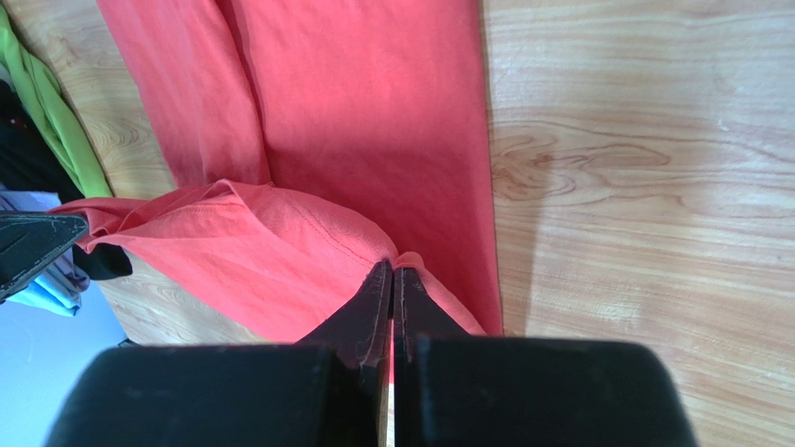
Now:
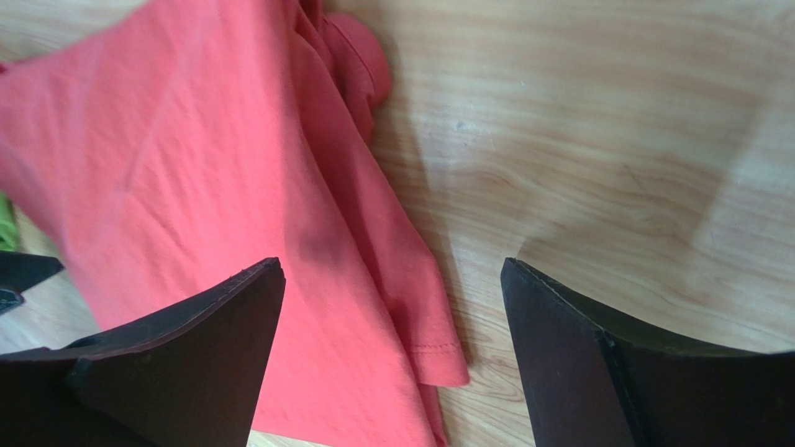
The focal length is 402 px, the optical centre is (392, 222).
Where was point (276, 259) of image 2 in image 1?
moved
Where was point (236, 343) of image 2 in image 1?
on the gripper
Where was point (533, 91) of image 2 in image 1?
out of view
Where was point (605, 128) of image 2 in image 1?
out of view
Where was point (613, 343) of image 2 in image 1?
on the gripper
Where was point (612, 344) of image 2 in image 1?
on the gripper
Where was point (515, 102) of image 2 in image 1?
out of view
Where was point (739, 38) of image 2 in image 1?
out of view
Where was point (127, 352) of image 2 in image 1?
on the gripper
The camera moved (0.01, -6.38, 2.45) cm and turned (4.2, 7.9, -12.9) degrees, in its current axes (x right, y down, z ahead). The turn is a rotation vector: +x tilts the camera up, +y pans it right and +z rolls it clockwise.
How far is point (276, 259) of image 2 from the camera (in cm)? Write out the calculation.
Match in image 1: it moved, so can't triangulate
Depth by eye ~ 14.4 cm
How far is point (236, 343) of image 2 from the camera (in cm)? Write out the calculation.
Match in image 1: it moves with the camera, so can't triangulate
Depth by eye ~ 10.7 cm
